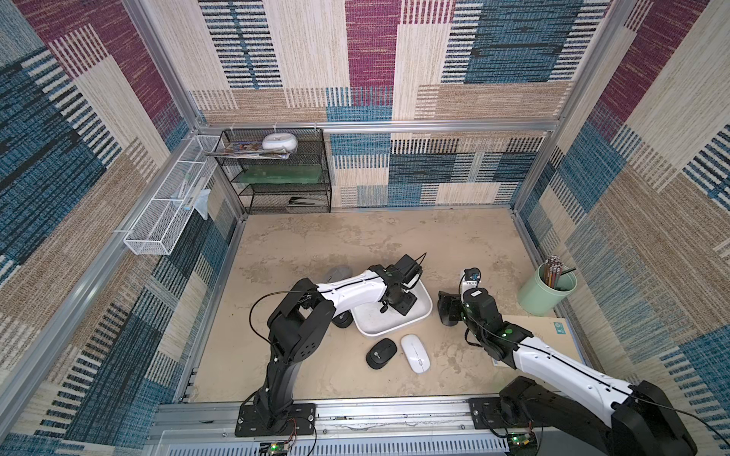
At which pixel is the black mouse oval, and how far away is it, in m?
(380, 353), 0.835 m
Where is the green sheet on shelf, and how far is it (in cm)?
(250, 174), 101.3 cm
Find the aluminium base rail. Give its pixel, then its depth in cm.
(477, 426), 72.9 cm
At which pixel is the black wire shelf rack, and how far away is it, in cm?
(286, 170), 112.2 cm
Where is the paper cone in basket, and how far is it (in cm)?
(200, 197), 80.1 cm
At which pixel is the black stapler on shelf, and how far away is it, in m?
(293, 199), 1.123 m
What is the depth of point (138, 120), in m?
0.719
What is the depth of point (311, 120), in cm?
94.9
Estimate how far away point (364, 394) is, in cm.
79.3
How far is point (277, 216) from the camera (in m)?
1.219
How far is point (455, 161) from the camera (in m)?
1.106
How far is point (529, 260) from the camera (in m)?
1.072
